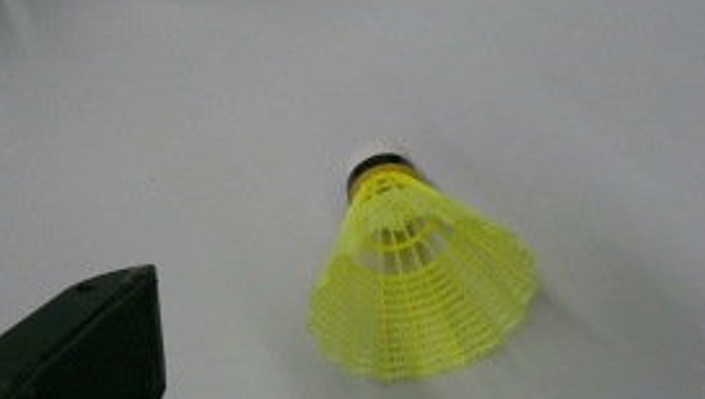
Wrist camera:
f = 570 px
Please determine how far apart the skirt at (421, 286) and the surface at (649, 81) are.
13.4 cm

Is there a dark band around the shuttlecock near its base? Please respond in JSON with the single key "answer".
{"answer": "yes"}

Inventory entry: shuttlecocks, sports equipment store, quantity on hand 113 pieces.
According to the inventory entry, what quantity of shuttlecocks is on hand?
113 pieces

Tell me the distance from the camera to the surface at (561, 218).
19.8 cm

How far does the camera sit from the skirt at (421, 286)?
18.9 cm

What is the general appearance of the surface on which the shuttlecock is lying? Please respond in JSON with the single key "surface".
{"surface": "plain, pale grey or whitish"}

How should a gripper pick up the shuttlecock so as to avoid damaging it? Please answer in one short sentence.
Grasp it gently by its firm rounded base rather than squeezing the flexible mesh.

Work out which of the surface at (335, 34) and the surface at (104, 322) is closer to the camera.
The surface at (104, 322)

